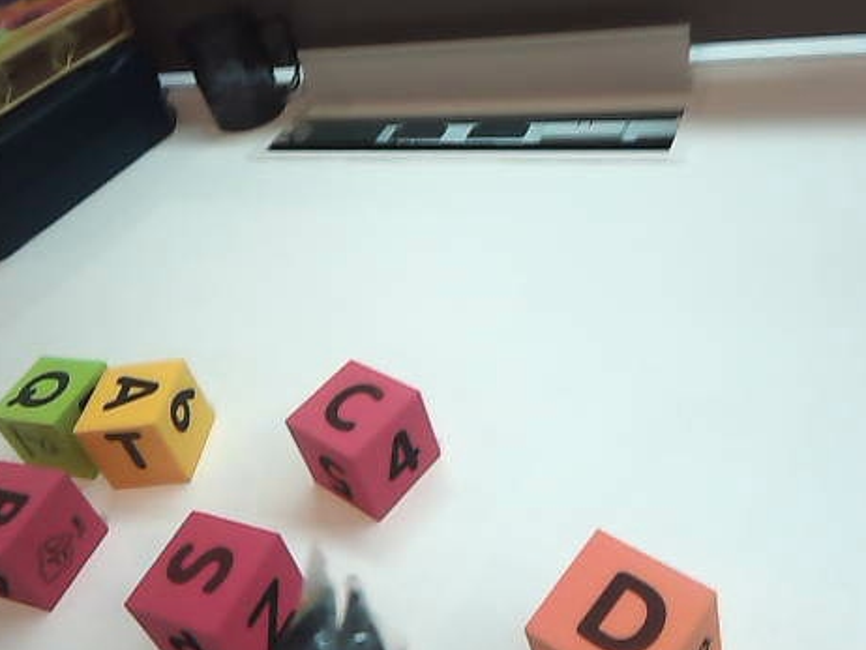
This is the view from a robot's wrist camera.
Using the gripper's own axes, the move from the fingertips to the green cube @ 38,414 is 21 cm to the left, 24 cm down and 31 cm forward.
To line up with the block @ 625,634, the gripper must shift right.
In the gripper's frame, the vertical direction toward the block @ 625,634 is down.
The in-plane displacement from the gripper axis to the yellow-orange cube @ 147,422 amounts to 14 cm to the left and 22 cm down.
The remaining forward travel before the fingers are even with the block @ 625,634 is 13 cm.
